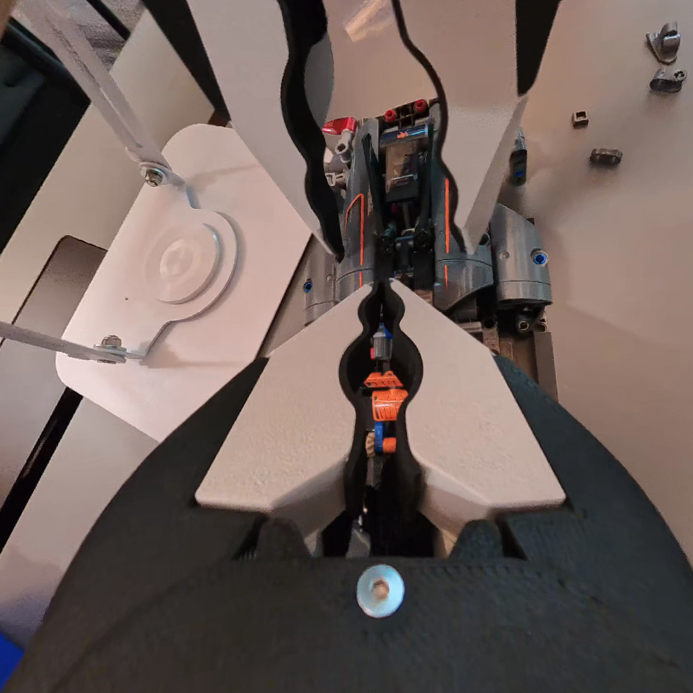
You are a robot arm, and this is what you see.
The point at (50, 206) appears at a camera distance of 0.372m.
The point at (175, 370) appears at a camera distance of 0.271m.
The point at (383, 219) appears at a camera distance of 0.171m.
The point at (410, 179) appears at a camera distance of 0.166m.
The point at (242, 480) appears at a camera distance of 0.070m.
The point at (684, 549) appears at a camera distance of 0.153m.
